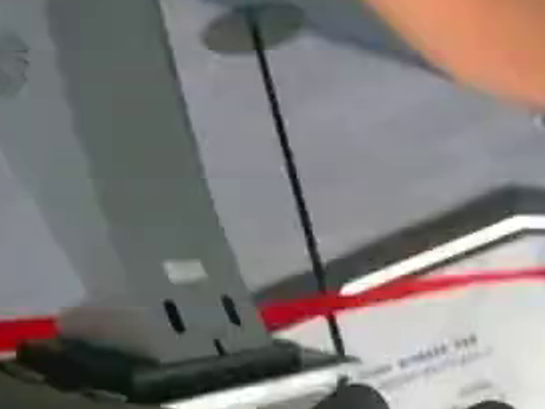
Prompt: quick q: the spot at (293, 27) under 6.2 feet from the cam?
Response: Nope

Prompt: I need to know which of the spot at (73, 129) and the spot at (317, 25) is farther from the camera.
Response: The spot at (317, 25)

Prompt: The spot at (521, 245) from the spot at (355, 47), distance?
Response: 9.2 feet

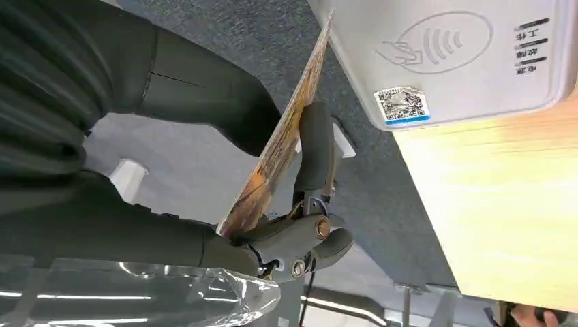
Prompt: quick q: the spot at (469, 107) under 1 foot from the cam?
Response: Yep

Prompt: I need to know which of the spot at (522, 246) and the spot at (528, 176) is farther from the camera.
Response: The spot at (522, 246)

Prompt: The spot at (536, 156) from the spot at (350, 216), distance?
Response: 6.9 feet

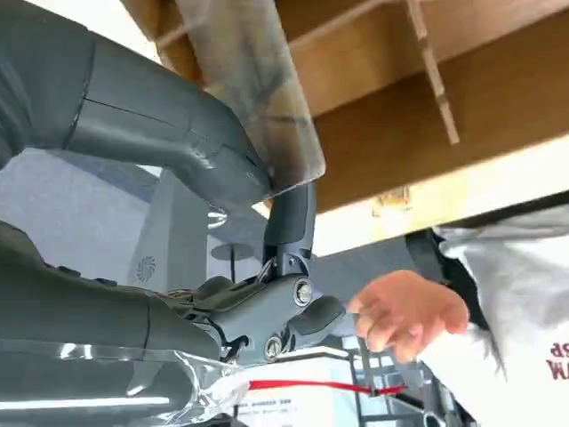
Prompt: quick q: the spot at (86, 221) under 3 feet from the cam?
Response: Nope

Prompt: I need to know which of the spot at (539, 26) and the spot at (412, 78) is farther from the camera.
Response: The spot at (412, 78)

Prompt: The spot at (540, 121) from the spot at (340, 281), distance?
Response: 10.5 feet

